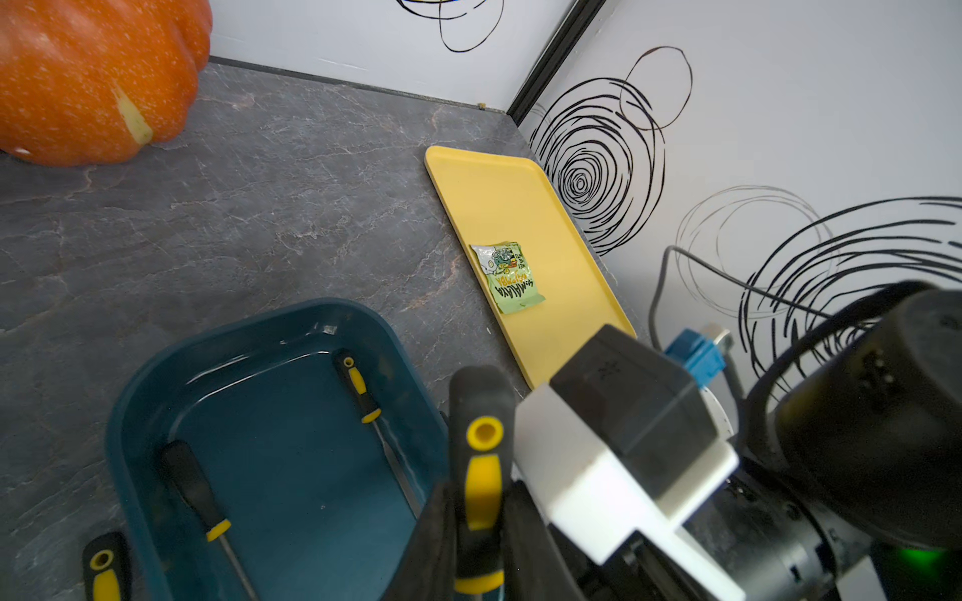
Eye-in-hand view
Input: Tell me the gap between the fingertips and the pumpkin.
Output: 31.9 centimetres
